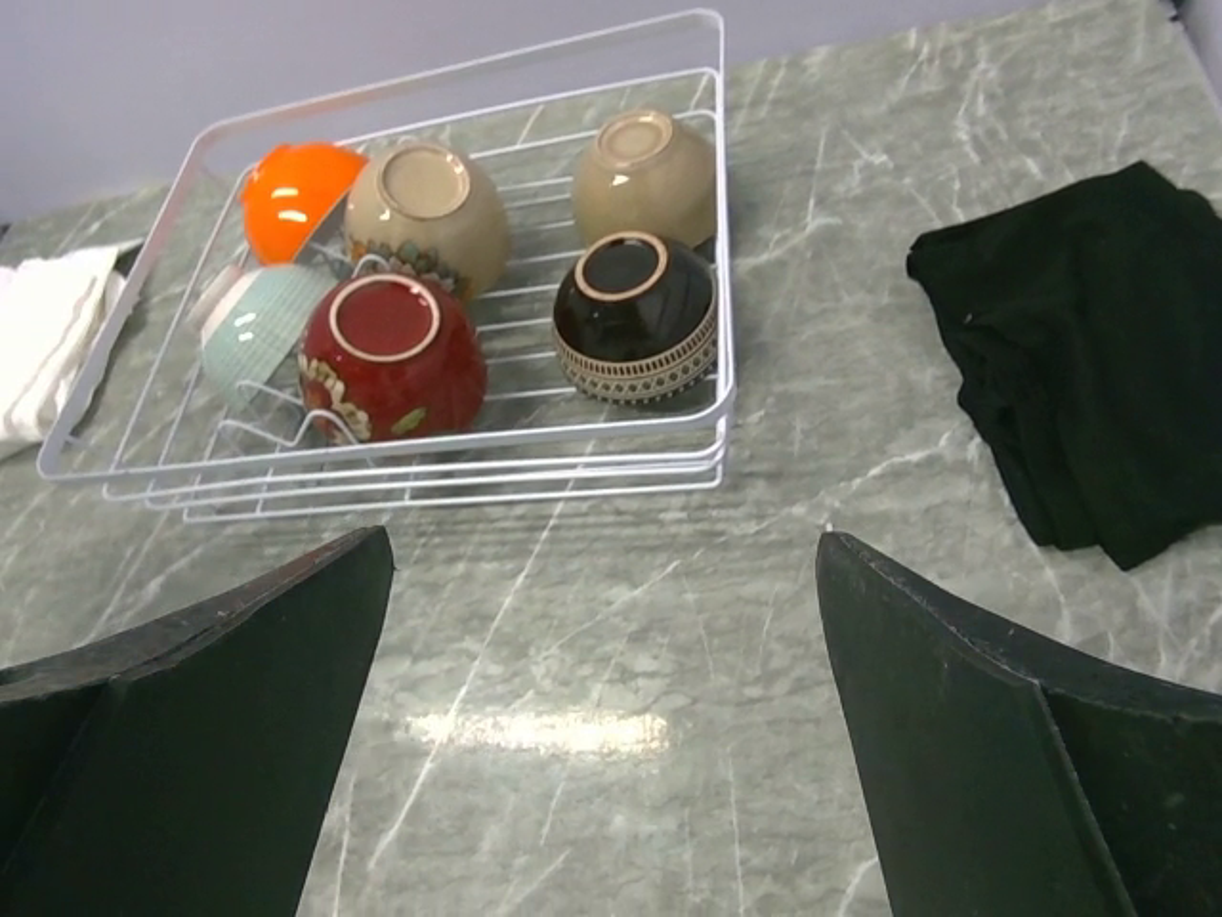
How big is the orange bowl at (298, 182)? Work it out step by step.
Actual size: about 9.1 cm
Edge pixels: (249, 244), (331, 143)
Apparent size = sqrt((331 - 249)^2 + (244 - 143)^2) = 130 px
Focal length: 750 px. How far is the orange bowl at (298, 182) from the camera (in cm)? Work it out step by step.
Depth = focal length * actual size / apparent size = 750 * 9.1 / 130 = 52.5 cm
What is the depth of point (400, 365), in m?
0.412
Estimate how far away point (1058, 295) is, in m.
0.405
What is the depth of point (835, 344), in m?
0.463
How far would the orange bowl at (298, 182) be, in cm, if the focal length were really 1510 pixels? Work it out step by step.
Depth = focal length * actual size / apparent size = 1510 * 9.1 / 130 = 105.7 cm
